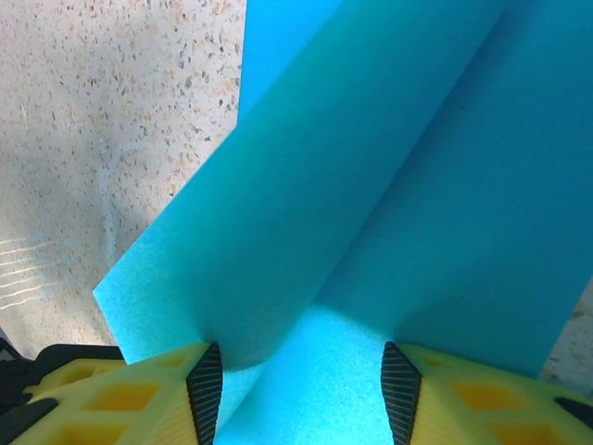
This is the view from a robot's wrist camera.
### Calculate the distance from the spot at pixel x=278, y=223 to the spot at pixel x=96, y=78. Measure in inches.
5.6 inches or so.

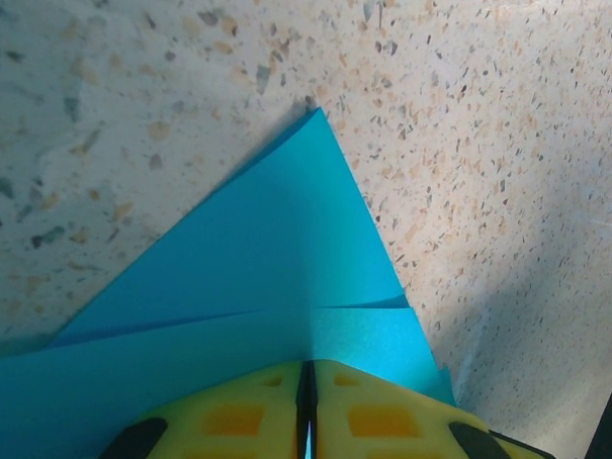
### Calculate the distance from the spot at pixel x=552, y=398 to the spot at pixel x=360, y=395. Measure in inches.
11.1 inches or so.

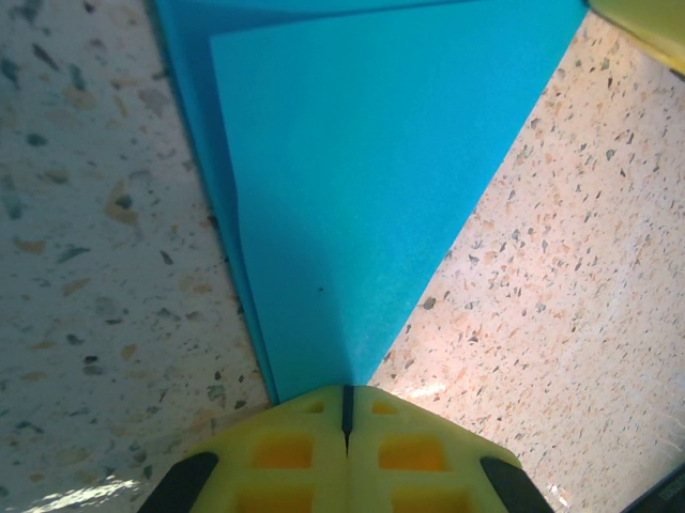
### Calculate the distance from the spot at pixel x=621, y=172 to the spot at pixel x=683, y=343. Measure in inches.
6.1 inches or so.

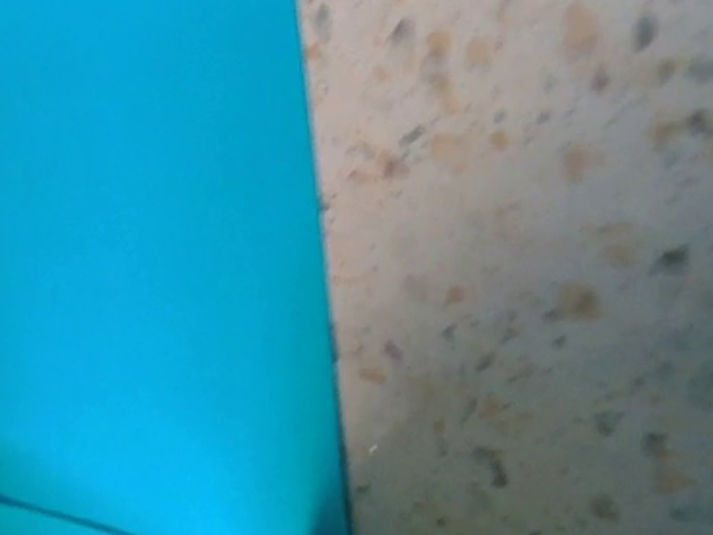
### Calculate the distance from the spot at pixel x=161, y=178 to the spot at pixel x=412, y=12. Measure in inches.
1.6 inches or so.

